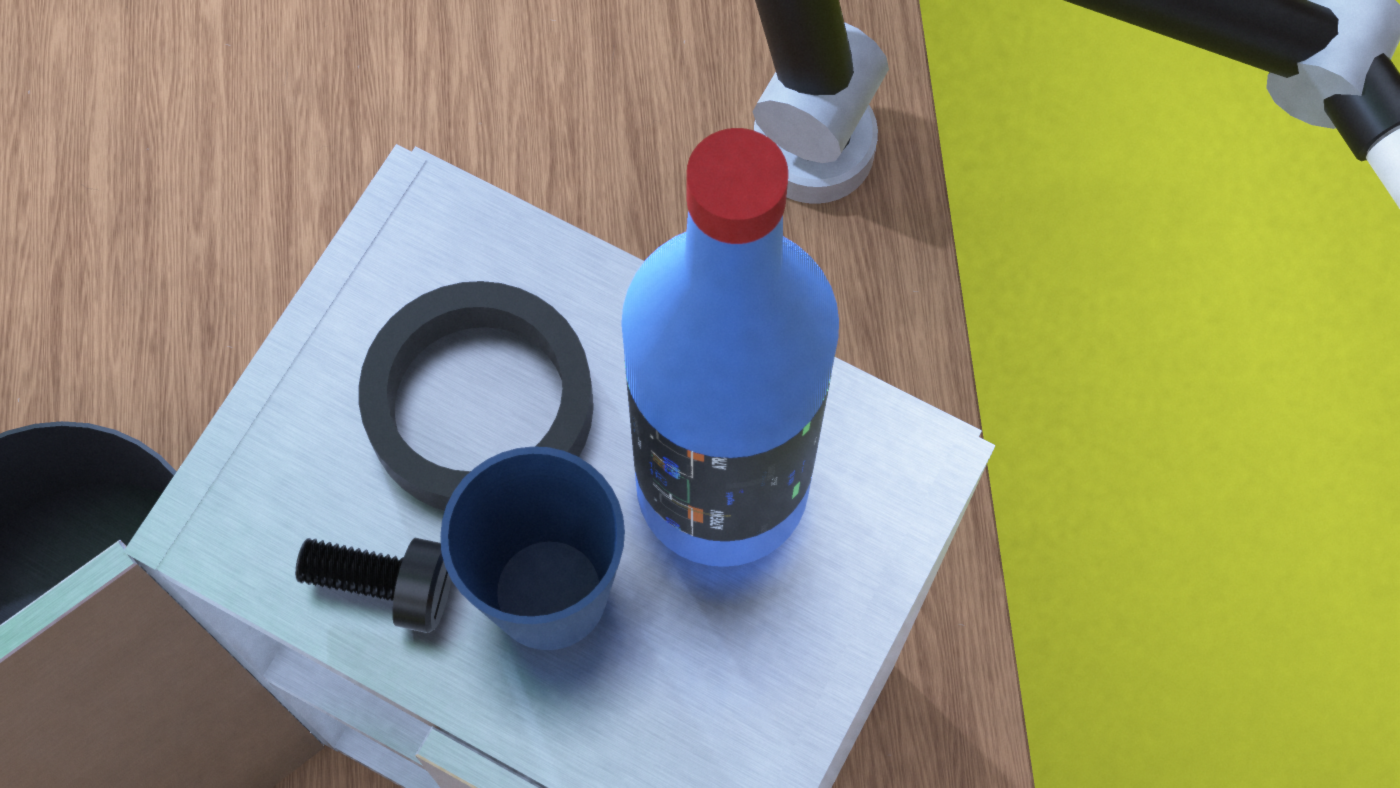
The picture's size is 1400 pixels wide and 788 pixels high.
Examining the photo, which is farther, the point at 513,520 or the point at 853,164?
the point at 853,164

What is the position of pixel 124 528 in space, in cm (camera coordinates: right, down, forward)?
(-39.1, 9.1, 131.7)

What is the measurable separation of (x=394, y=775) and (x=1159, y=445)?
125.1 cm

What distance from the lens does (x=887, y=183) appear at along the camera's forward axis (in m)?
1.41

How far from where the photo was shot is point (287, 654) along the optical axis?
1.05 meters

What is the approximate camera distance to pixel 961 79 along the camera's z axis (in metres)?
2.41

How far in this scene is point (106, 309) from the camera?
137.6 centimetres

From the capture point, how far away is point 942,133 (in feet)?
7.83

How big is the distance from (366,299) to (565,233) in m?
0.10

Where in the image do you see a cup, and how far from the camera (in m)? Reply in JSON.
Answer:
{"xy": [535, 544], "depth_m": 0.837}

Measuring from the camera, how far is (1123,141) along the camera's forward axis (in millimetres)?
2383

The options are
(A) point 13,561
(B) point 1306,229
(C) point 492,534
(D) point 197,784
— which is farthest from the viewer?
(B) point 1306,229

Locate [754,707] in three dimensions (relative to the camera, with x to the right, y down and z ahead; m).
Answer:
(0.023, 0.132, 0.817)

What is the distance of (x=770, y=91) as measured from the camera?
4.304ft

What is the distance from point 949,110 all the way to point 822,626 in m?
1.65

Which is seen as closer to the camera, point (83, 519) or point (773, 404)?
point (773, 404)

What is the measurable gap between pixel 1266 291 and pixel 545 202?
120.3cm

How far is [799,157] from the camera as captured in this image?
1.38 meters
